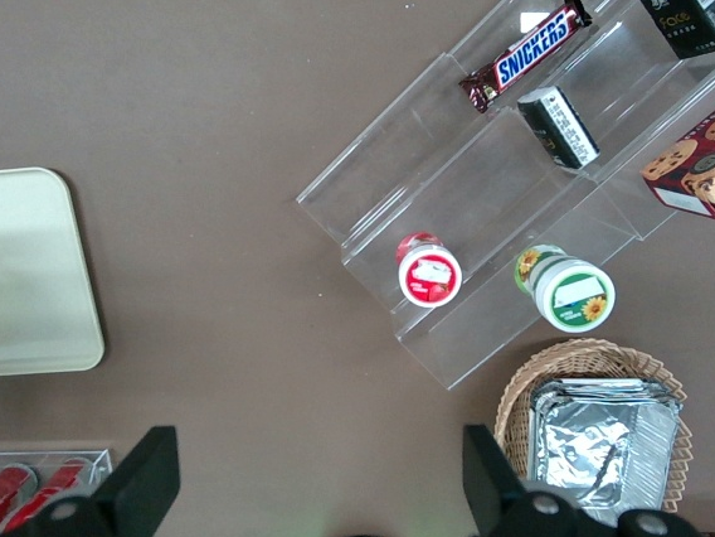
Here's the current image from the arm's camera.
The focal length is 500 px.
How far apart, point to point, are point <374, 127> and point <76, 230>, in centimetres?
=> 37.9 centimetres
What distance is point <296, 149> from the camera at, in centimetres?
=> 57.2 centimetres
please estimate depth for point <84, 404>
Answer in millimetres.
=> 678 millimetres
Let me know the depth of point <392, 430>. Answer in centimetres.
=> 66.9 centimetres
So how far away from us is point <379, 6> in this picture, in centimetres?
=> 52.7 centimetres
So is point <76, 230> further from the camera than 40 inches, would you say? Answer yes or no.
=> no
